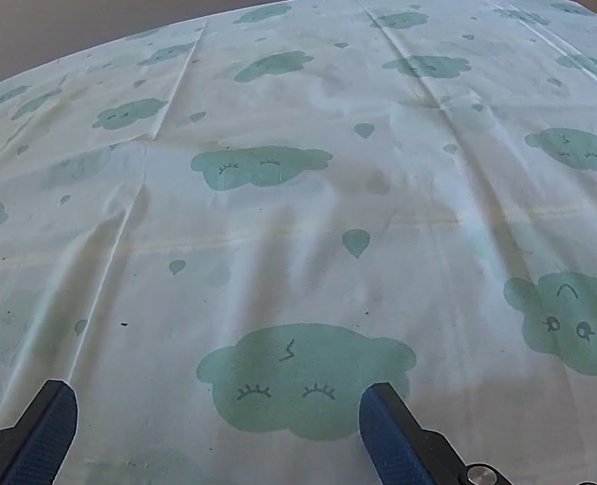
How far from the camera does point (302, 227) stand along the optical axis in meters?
0.187

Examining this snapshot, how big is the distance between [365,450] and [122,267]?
0.132 meters

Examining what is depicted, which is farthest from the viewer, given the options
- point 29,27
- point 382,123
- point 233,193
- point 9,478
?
point 29,27

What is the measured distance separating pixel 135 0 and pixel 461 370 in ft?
2.541

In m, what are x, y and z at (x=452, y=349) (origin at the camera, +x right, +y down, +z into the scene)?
(0.053, 0.035, 0.137)

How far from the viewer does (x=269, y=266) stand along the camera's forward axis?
0.175m

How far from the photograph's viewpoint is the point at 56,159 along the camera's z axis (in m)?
0.277

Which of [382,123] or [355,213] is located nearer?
[355,213]

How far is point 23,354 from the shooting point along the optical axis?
0.155 meters

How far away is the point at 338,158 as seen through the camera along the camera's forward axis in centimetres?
22.0

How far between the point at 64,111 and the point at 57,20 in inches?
19.06

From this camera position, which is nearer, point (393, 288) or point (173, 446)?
point (173, 446)

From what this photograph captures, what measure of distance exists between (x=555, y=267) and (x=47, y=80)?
21.46 inches

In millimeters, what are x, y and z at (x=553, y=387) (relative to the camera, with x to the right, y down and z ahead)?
(87, 45, 120)

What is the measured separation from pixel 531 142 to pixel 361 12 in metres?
0.273

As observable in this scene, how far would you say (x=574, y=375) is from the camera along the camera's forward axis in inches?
4.79

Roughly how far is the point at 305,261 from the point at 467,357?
74 millimetres

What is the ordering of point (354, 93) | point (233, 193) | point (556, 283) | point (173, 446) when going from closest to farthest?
point (173, 446) → point (556, 283) → point (233, 193) → point (354, 93)

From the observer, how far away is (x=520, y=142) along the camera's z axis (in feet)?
0.703

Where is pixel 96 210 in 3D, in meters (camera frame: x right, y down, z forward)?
(-0.111, -0.019, 0.221)

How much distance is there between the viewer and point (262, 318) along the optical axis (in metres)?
0.156

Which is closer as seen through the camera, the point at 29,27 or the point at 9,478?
the point at 9,478

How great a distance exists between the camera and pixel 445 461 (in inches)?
3.15
